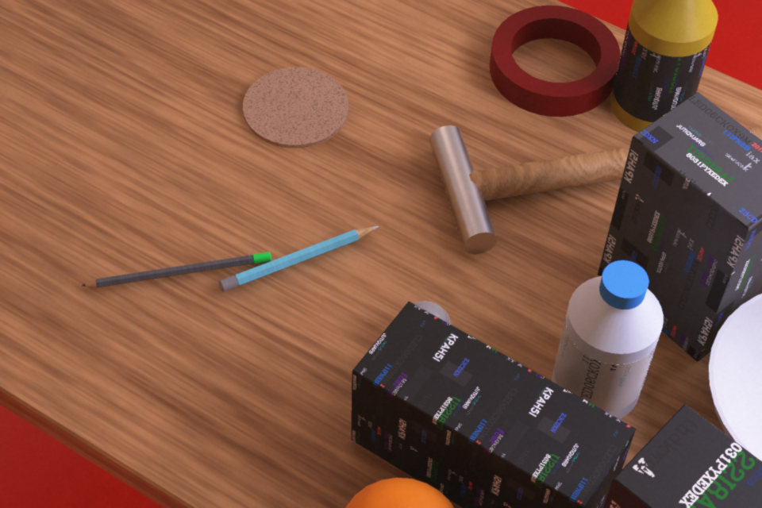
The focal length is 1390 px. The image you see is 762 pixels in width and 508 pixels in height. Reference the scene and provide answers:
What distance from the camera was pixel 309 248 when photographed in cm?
105.4

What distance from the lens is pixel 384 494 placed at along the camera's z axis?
0.862 metres

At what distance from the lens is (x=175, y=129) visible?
3.722 feet

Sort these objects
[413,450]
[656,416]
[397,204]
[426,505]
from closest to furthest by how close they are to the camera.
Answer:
[426,505] < [413,450] < [656,416] < [397,204]

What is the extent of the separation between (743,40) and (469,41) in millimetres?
1014

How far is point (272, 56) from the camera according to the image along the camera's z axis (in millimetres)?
1187

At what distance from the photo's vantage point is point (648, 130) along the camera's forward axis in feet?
3.058

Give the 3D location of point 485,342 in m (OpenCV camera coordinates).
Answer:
(0.077, 0.065, 1.018)

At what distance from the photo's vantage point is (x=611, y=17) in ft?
6.936

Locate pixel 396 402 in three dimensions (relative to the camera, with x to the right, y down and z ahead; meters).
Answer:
(0.010, 0.095, 0.887)

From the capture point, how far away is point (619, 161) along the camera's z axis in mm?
1094

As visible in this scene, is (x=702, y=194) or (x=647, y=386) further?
(x=647, y=386)

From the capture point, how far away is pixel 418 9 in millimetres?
1226

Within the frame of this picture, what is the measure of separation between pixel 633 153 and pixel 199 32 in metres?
0.438

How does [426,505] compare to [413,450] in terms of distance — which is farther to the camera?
[413,450]

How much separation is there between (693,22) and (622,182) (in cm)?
16.9

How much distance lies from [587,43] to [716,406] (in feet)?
1.290
